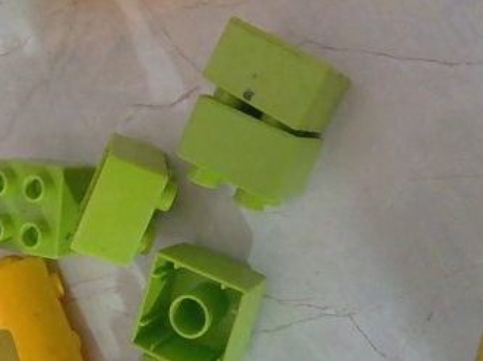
<question>Lateral avoidance of the lime green lego at <133, 186>: which direction should the gripper move?
1. right
2. left</question>
<answer>1. right</answer>
<question>Would 10 centimetres of travel straight ahead put the fingertips short of the lime green lego at <133, 186>?
1. Yes
2. No</question>
<answer>2. No</answer>
